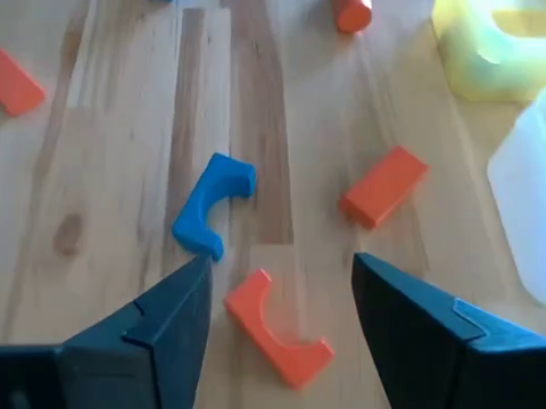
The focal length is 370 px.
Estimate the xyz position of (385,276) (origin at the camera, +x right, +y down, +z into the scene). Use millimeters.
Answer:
(26, 17, 89)

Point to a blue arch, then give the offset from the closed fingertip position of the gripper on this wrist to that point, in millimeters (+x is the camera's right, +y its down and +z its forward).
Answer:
(198, 207), offset (-50, -17, 117)

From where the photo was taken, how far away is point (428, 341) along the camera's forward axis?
7.0 centimetres

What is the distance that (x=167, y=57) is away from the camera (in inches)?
12.37

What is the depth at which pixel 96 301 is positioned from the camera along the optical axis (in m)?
0.23

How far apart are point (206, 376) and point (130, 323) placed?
0.17 m

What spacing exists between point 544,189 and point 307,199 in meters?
0.14

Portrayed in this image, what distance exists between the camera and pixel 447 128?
302 mm

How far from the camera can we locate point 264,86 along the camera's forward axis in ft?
1.01

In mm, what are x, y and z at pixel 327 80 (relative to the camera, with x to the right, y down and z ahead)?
(45, -105, 315)

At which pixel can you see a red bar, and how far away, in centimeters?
(383, 185), 25.8 centimeters

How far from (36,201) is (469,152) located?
0.32 meters

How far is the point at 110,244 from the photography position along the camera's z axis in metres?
0.24

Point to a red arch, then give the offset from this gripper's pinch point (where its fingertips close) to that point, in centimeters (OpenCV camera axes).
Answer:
(261, 333), offset (-1.0, 5.0, 8.8)

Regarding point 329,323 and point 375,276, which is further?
point 329,323

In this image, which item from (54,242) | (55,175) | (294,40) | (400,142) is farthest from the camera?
(294,40)

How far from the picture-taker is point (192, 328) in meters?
0.08

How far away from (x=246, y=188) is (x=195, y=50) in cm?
15.1

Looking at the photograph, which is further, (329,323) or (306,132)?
(306,132)

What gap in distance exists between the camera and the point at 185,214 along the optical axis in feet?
0.73
